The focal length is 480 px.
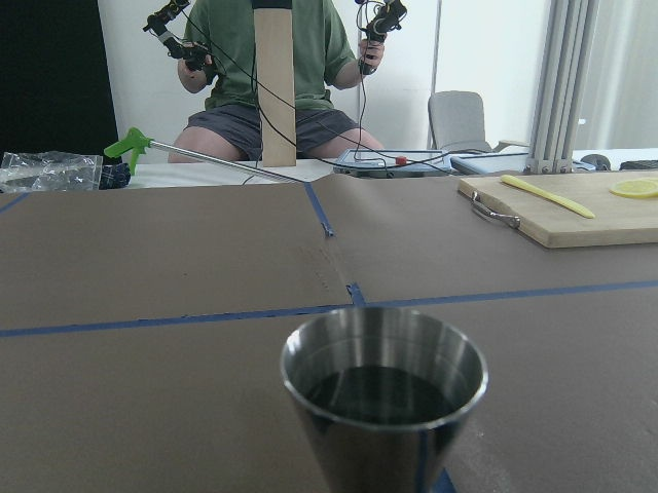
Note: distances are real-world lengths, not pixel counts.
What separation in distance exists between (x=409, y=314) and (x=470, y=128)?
2.430 meters

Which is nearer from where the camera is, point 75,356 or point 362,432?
point 362,432

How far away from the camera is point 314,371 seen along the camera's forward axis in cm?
12.7

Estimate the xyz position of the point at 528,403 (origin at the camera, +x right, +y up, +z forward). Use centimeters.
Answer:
(11.4, -8.8, 27.2)

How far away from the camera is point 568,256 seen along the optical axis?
0.469 metres

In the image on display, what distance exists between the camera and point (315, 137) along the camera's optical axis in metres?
1.589

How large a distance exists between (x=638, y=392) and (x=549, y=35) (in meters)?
0.601

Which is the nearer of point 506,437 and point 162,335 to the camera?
point 506,437

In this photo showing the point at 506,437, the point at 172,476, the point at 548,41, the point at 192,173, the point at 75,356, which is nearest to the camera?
the point at 172,476

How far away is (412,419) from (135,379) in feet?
0.732

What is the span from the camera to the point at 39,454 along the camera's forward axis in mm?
238

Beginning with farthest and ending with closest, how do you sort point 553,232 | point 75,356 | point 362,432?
point 553,232 → point 75,356 → point 362,432

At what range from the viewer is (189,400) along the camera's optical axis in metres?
0.276

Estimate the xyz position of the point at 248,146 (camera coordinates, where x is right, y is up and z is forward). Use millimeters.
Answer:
(-265, 336, 1562)

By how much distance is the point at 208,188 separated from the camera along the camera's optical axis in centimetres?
71.0

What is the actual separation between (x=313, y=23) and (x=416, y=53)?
1.106 m

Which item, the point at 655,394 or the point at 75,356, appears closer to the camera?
the point at 655,394

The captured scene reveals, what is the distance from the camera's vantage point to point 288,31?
47.87 inches

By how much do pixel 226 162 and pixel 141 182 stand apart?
9.26 inches

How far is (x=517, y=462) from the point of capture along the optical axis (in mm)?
232

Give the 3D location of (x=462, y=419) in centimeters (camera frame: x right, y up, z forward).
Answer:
(2.8, -3.6, 10.2)

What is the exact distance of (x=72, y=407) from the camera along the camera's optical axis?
27.1cm

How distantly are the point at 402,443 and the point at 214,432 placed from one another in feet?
0.591
